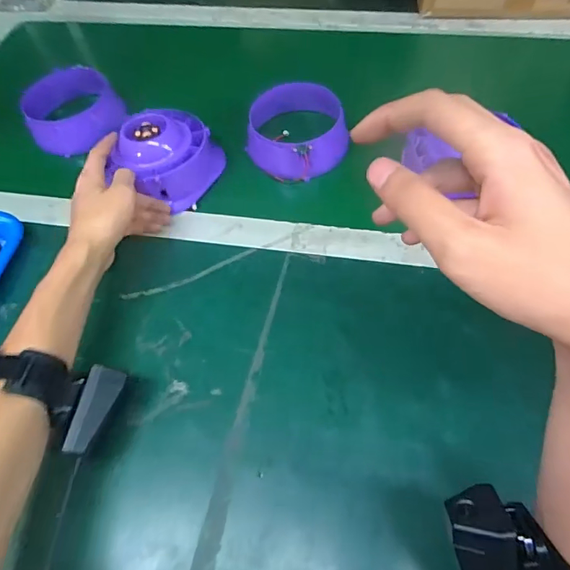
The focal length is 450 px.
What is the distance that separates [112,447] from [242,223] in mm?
249

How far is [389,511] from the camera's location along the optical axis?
0.358 m

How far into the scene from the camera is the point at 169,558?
0.365 meters

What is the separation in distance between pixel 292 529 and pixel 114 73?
2.885 feet

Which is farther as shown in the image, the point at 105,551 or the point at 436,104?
the point at 105,551

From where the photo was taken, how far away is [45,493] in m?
0.375

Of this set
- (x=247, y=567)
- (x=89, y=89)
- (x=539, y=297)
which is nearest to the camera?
(x=539, y=297)

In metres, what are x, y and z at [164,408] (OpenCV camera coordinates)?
(-0.104, 0.105, 0.416)

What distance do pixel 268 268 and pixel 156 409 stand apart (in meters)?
0.168

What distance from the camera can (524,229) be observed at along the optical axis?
167 mm

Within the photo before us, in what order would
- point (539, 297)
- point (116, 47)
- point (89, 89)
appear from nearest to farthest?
1. point (539, 297)
2. point (89, 89)
3. point (116, 47)

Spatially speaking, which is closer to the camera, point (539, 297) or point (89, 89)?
point (539, 297)

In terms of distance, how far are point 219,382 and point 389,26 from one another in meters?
0.600

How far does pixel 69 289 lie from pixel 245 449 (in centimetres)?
19.9

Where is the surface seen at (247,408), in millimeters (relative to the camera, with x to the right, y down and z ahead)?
(-30, 104, 407)

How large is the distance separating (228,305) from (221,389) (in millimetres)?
85

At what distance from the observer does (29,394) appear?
351 millimetres

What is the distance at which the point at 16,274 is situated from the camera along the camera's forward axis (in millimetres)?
517

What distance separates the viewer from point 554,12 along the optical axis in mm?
624

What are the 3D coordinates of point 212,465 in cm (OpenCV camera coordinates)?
(-5.7, 14.3, 38.8)

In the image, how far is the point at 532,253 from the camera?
0.166 m

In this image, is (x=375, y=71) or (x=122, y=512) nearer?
(x=122, y=512)

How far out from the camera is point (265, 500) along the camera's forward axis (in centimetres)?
37.2
